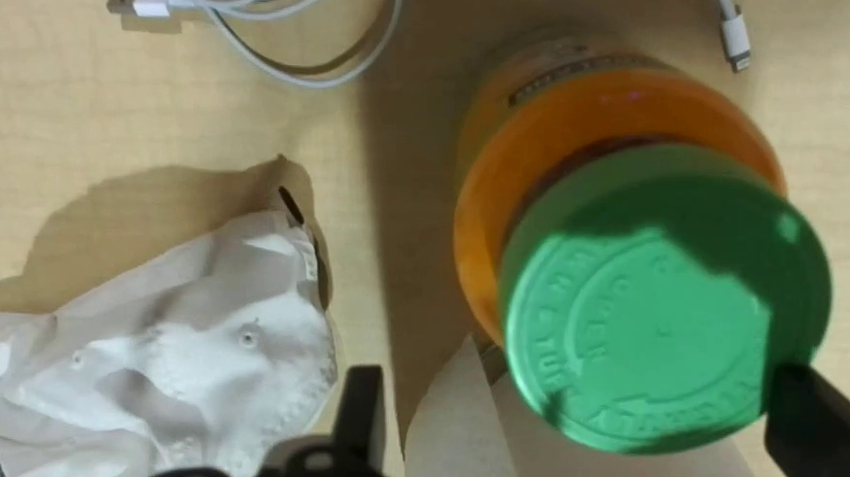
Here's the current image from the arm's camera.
What gripper opening do I need for the green lid at (x=664, y=281)? Spell it out. Answer: seven centimetres
Which one is more in the foreground, the green lid at (x=664, y=281) or the white cap at (x=3, y=417)? Answer: the green lid
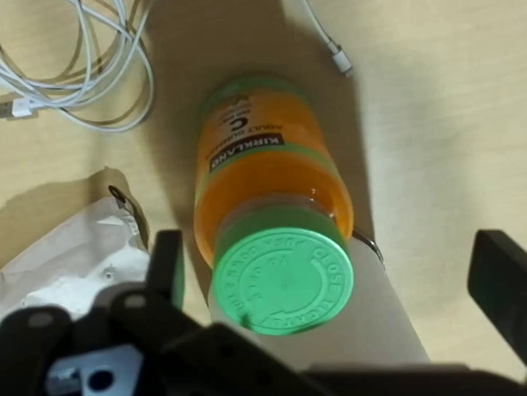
What gripper opening do I need for the container at (x=274, y=206)? Spell it out. Answer: nine centimetres
